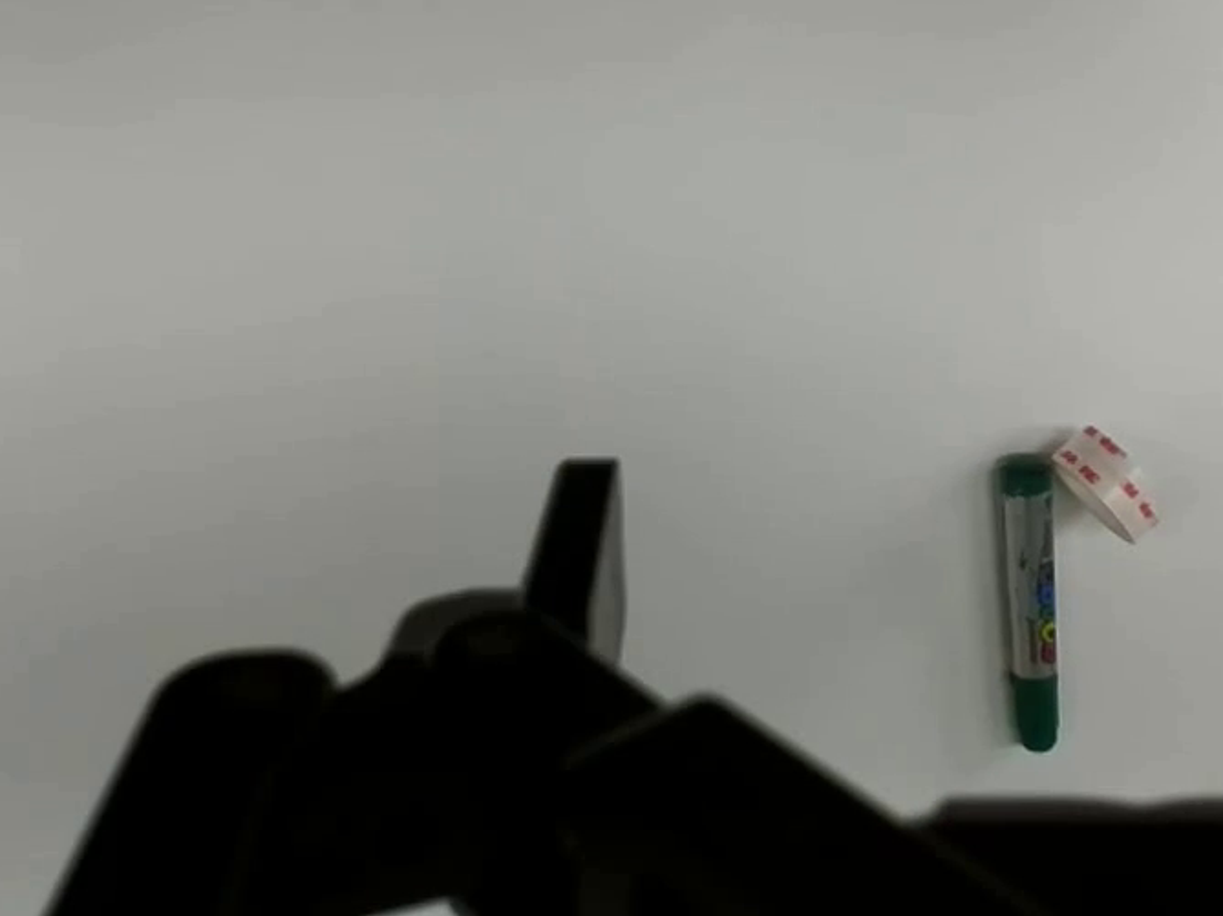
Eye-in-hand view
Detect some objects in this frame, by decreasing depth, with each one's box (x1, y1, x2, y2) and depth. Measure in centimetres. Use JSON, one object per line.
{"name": "green marker", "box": [996, 453, 1058, 751], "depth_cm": 49.8}
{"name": "white red tape roll", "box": [1051, 426, 1159, 543], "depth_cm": 48.4}

